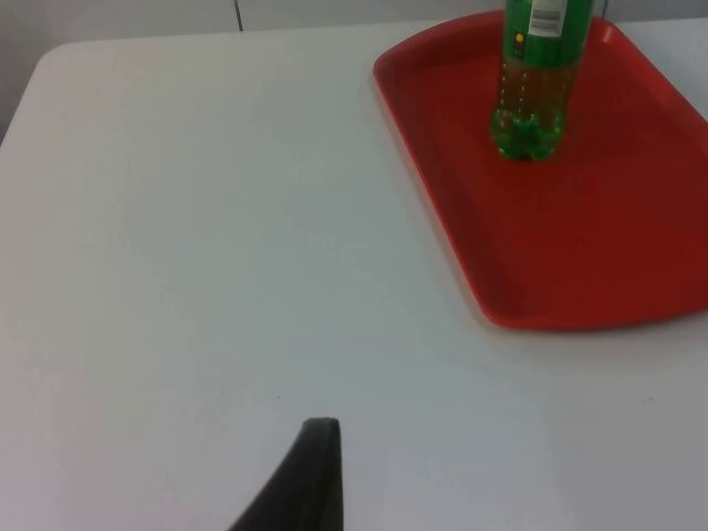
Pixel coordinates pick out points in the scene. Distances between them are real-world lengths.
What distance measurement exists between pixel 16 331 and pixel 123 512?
0.170m

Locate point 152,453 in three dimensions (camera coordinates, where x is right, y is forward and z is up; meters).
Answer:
(-0.128, 0.424, -0.109)

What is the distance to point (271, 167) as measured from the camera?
595mm

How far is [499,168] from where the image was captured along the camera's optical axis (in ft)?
1.912

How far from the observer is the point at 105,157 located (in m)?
0.610

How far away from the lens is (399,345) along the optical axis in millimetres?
469

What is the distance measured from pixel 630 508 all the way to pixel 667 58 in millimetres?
483

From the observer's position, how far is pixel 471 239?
20.80 inches

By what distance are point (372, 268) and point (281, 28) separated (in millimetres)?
357

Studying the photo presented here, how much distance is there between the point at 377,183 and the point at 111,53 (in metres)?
0.348

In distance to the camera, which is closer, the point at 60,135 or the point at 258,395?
the point at 258,395

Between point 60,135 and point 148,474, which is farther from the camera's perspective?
point 60,135

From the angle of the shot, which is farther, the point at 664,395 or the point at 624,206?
the point at 624,206

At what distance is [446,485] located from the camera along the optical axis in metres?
0.403

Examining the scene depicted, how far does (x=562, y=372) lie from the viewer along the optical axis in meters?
0.451

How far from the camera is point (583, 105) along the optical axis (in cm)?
63.5

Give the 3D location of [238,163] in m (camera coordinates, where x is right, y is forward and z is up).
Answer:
(-0.106, 0.600, 0.101)

